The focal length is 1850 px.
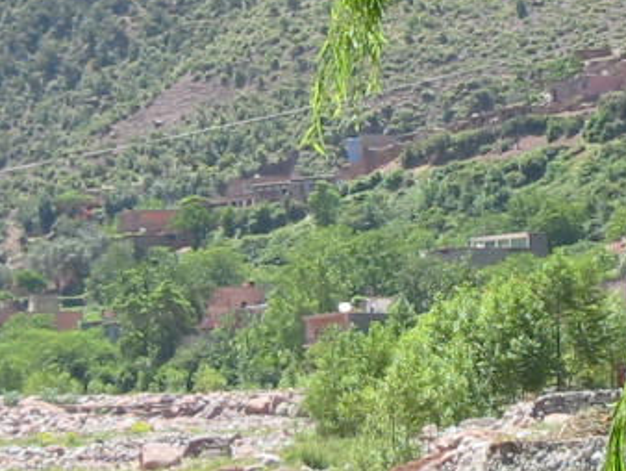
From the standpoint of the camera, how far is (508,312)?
4078cm

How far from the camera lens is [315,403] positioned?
50.5m

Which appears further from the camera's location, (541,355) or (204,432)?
(204,432)

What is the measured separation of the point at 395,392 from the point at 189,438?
22271mm

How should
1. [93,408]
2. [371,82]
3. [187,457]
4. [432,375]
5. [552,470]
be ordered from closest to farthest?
[371,82], [552,470], [432,375], [187,457], [93,408]

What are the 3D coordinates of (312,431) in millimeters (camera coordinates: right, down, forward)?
(-26, 5592, 52991)

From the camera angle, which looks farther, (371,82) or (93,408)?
(93,408)

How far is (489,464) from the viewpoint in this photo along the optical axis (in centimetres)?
2486

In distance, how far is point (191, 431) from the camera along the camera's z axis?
6442 cm

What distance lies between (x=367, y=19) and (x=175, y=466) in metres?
43.8

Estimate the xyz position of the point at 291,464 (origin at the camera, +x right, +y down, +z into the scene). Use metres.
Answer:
(-0.51, 5.46, 44.22)

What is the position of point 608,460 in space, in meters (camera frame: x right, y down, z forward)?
(0.50, 0.38, 3.15)

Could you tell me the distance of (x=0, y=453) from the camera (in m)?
54.4

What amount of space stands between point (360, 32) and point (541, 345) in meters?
36.9

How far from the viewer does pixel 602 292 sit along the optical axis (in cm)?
4397

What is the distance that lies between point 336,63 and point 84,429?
64.0 m

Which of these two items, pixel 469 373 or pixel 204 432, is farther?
pixel 204 432

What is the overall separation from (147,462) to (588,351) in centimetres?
1261

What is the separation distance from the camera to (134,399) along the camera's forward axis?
80060 millimetres

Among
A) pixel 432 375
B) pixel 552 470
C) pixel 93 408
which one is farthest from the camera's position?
pixel 93 408

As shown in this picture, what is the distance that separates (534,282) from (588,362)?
7.14 ft

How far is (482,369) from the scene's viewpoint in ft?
135

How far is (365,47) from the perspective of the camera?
450 centimetres
